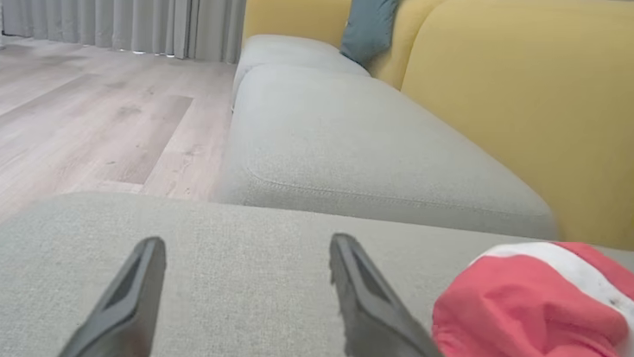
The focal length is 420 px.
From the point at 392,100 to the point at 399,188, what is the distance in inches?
24.63

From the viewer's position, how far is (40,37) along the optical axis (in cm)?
336.2

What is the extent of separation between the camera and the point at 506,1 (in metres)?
1.233

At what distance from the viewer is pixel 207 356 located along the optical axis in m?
0.259

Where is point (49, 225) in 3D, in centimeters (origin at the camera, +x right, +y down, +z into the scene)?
(-26.0, 4.4, 37.4)

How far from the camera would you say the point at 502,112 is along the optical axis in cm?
104.2

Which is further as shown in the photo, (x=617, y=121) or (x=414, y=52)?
(x=414, y=52)

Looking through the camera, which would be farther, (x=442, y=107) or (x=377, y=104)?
(x=442, y=107)

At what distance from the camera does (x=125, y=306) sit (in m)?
0.076

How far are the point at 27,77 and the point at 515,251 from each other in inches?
106.41

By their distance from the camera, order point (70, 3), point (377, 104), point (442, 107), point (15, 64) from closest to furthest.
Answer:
point (377, 104) < point (442, 107) < point (15, 64) < point (70, 3)

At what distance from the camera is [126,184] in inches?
48.85

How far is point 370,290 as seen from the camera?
0.289ft

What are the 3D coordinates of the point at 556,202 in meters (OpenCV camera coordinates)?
(0.423, 0.046, 0.823)

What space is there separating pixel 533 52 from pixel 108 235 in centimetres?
94.4

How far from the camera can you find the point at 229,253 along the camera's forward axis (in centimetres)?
37.5

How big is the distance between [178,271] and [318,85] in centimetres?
96.3

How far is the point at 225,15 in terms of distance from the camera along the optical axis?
3.547m

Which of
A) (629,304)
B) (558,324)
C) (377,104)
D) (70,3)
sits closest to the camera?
(558,324)

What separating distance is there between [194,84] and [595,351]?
8.991 feet

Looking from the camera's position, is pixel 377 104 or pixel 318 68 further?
pixel 318 68

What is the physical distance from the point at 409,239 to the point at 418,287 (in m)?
0.099

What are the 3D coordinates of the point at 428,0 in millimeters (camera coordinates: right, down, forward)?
(418, -678, 1750)
